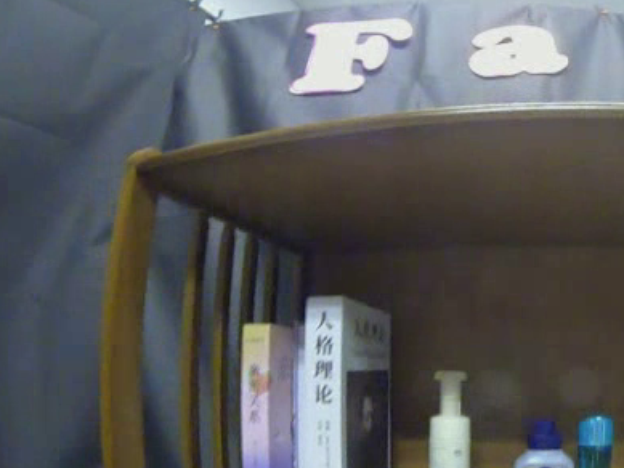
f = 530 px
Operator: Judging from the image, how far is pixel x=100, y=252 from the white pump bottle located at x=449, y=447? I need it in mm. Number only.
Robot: 785
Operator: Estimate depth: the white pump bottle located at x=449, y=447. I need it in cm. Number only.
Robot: 45.7
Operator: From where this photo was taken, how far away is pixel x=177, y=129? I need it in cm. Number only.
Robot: 122.5
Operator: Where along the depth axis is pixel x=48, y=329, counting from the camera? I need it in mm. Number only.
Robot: 852
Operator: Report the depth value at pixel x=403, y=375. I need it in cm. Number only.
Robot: 59.9
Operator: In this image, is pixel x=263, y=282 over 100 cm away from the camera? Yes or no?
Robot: no
